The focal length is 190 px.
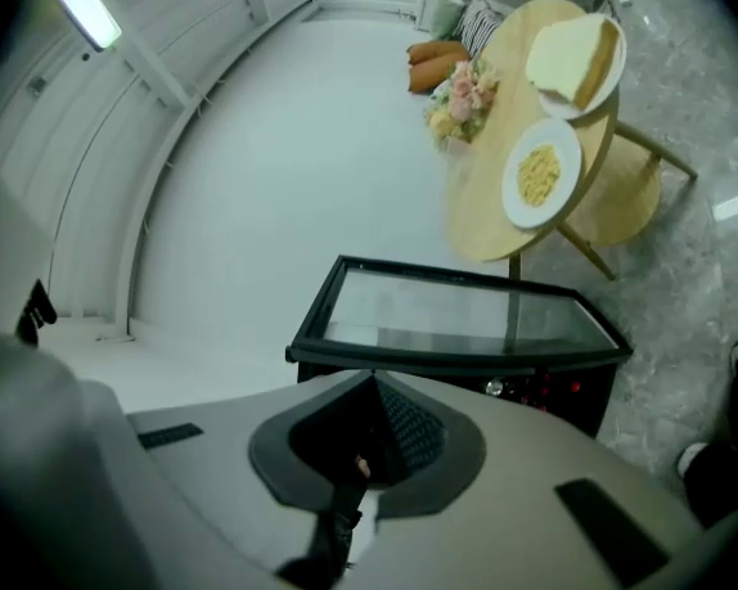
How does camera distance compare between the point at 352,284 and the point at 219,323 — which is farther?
the point at 219,323

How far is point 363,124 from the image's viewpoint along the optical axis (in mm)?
1042

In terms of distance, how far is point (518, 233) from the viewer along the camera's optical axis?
0.23m

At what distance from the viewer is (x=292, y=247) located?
1017 millimetres

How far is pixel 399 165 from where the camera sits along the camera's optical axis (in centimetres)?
103.4

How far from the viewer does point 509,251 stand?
0.818 feet

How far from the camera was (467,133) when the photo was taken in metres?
0.36

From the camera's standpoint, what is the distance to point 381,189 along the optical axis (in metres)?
1.03

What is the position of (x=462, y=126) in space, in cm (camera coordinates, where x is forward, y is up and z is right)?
(35.8, 42.5, 23.4)

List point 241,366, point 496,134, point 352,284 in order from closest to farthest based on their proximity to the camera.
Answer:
point 496,134
point 352,284
point 241,366

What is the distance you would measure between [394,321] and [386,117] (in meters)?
1.43

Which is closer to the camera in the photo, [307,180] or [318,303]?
[318,303]

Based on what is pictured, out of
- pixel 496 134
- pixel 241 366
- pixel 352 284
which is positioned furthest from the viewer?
pixel 241 366

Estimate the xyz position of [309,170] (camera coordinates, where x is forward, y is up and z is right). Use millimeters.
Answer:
(1030, 757, -375)

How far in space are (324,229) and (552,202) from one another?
3.317 ft

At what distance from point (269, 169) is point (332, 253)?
73.6 centimetres

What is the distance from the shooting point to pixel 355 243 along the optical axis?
1.02 meters

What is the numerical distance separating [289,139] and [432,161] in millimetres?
972

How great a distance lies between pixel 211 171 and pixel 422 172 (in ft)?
4.89

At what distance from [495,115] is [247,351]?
139.4 cm

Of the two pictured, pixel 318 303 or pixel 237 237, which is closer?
pixel 318 303

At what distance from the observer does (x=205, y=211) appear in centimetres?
102.7

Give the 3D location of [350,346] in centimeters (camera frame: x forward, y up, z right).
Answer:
(34.2, -9.2, -3.3)
